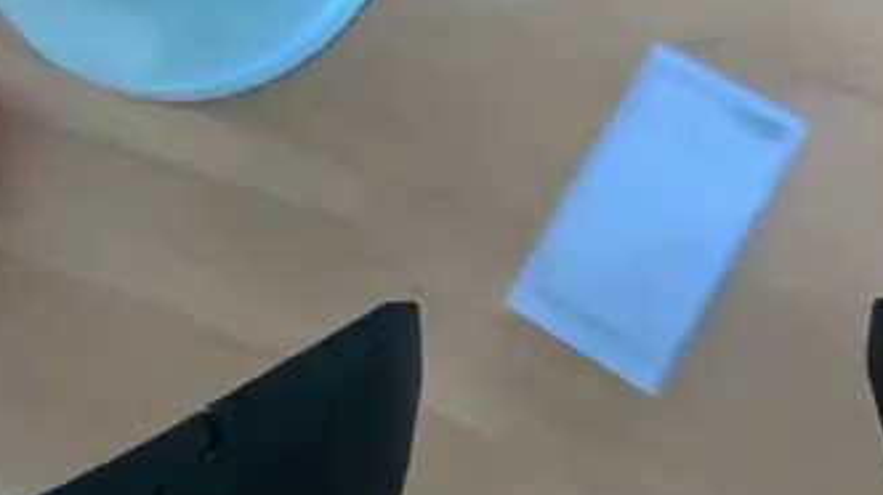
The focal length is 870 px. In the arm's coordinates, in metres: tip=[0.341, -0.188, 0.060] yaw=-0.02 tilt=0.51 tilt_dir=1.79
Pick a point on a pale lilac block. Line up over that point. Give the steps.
Pale lilac block: at (655, 216)
Where the gripper would land: (668, 329)
Gap right in the image ≈ -0.001 m
Gap up in the image ≈ 0.023 m
Image right, in the arm's axes = (cos(yaw), sin(yaw)) = (cos(-0.02), sin(-0.02)) = (1.000, -0.020)
Image up, in the arm's axes = (-sin(yaw), cos(yaw)) = (0.020, 1.000)
Move = gap right × image right + gap up × image up = -0.001 × (1.000, -0.020) + 0.023 × (0.020, 1.000) = (-0.001, 0.023) m
Target = tip + move = (0.341, -0.188) + (-0.001, 0.023) = (0.340, -0.165) m
Length of the move = √((-0.001)² + 0.023²) = 0.023 m
Lined up before moving (within 0.02 m)? 0.023 ≥ 0.02, so no
